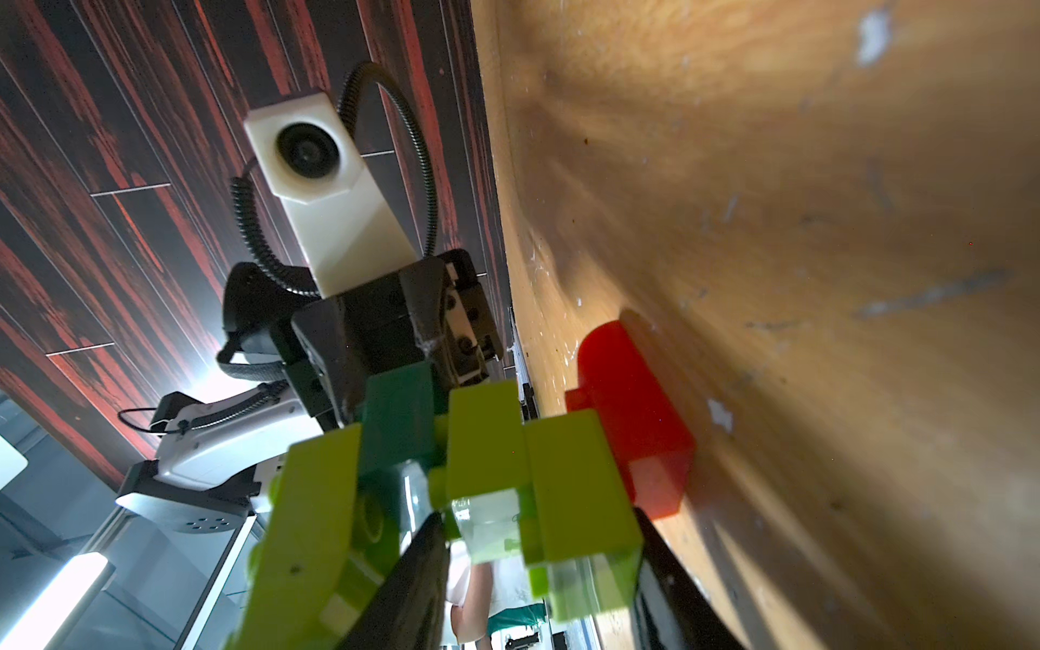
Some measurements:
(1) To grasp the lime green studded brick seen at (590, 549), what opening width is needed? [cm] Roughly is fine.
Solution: About 2 cm.
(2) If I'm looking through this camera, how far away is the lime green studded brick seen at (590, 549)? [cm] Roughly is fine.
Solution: About 7 cm.
